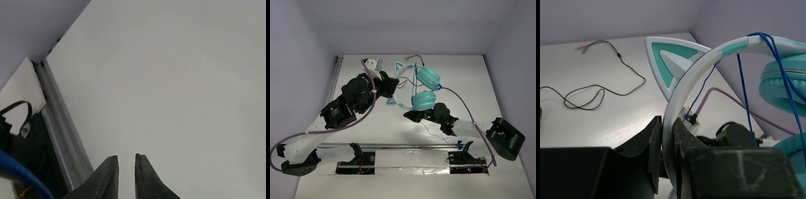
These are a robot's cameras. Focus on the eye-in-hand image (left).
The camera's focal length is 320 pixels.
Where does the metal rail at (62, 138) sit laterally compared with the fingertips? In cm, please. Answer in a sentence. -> The lateral shift required before the jaws line up with the metal rail at (62, 138) is 10.4 centimeters to the left.
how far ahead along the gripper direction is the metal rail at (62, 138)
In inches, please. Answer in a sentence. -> Moving straight along its axis, the tool tip reaches the level of the metal rail at (62, 138) after 8.0 inches.
